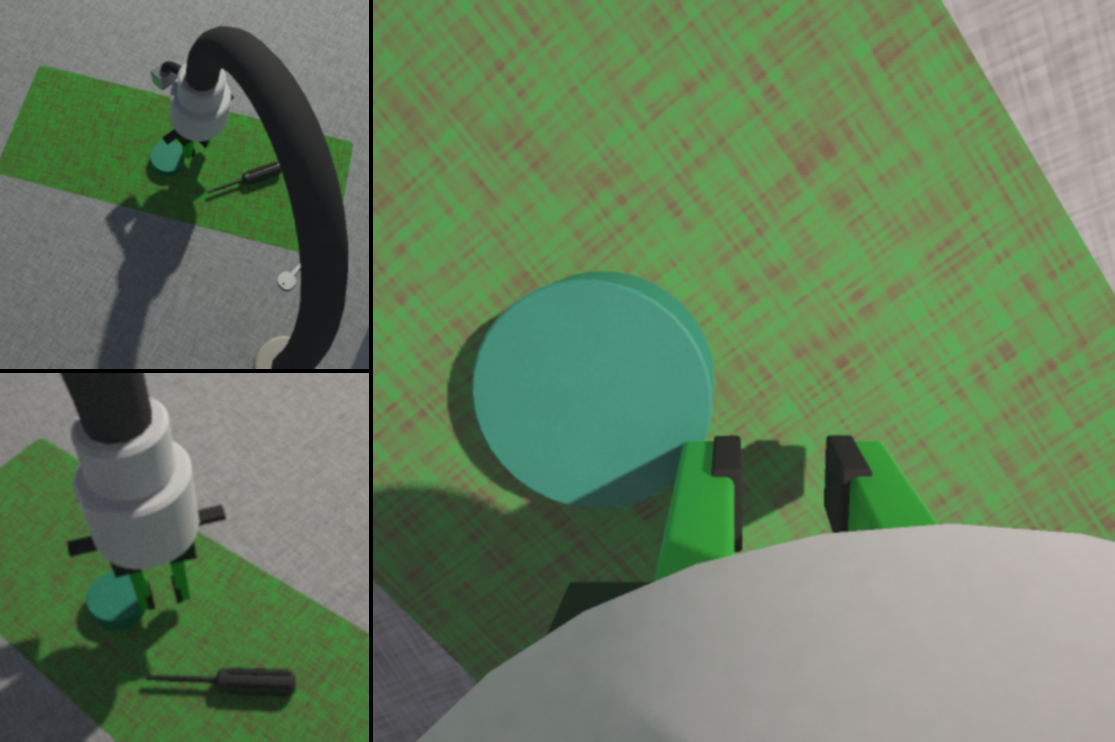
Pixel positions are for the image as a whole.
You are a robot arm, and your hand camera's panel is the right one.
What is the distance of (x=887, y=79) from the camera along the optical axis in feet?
0.465

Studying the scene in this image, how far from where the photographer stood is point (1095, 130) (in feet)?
0.479

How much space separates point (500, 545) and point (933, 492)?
124 millimetres

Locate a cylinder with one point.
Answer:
[593, 389]

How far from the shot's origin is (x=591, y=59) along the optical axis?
0.139 metres

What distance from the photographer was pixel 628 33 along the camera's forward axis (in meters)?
0.138

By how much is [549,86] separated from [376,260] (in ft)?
0.204

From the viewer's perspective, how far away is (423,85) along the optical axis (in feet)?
0.457

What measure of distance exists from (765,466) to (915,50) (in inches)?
4.30

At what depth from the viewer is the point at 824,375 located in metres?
0.160

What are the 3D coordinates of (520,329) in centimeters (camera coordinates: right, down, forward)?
(-5.1, -0.9, 13.5)

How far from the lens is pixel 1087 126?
0.146 metres

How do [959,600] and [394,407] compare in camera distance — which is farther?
[394,407]

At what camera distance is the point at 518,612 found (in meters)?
0.177

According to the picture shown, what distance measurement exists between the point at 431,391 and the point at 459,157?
2.40 inches

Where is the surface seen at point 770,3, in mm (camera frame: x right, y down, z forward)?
(6, -83, 137)
